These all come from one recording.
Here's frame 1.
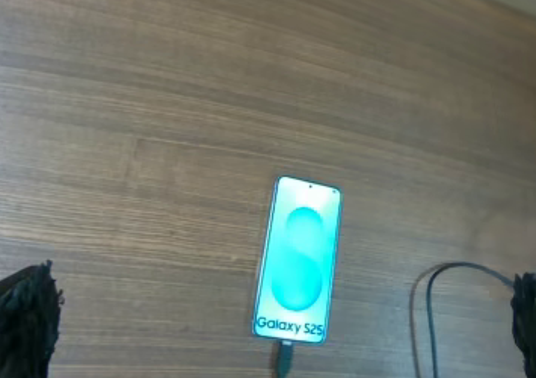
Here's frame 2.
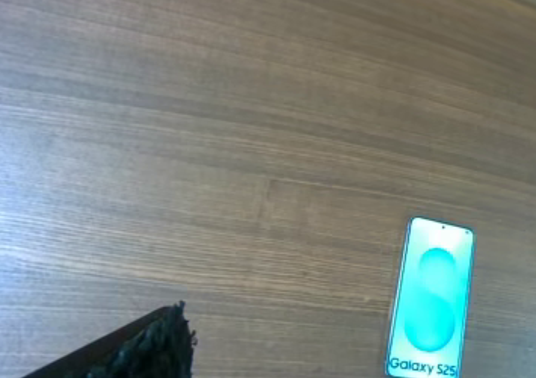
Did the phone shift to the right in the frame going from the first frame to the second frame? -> yes
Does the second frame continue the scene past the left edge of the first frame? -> yes
